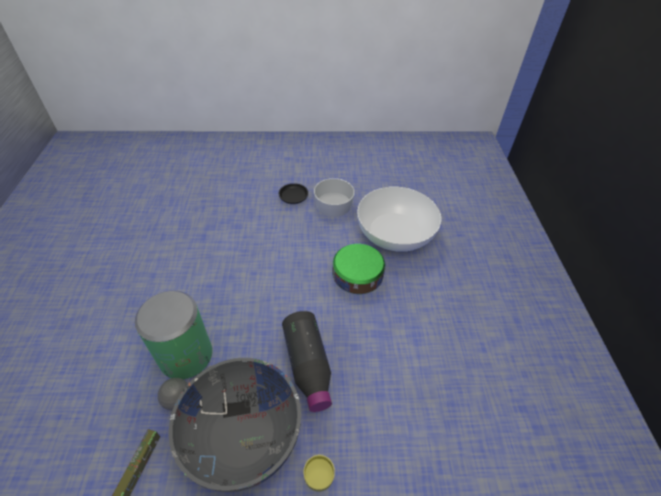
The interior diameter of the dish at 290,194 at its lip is 54 mm.
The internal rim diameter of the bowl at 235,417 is 141 mm.
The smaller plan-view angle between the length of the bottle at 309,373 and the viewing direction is 17°.
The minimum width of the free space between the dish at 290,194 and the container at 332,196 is 18 mm.
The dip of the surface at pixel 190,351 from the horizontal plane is 90°.
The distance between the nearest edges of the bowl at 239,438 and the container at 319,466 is 26 mm.
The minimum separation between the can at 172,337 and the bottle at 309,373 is 102 mm.
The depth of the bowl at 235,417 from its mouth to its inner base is 54 mm.
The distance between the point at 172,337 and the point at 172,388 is 76 mm.
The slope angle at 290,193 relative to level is 1°.
